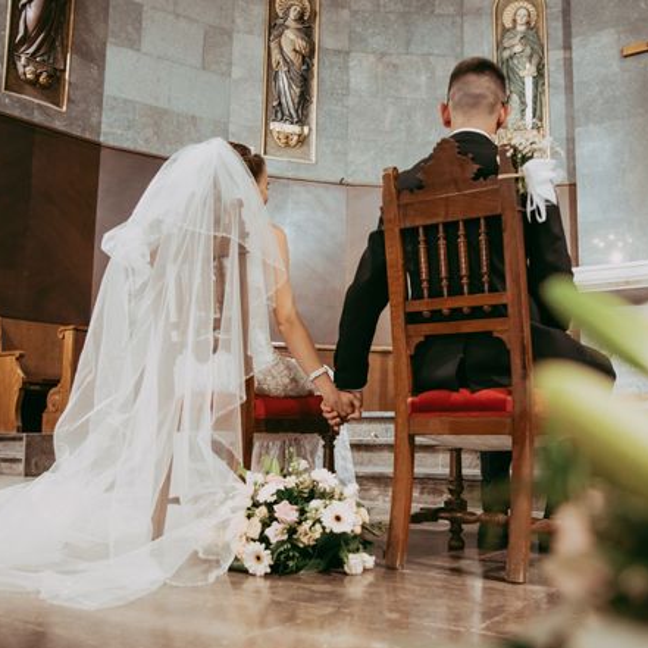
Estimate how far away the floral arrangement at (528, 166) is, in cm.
255.7
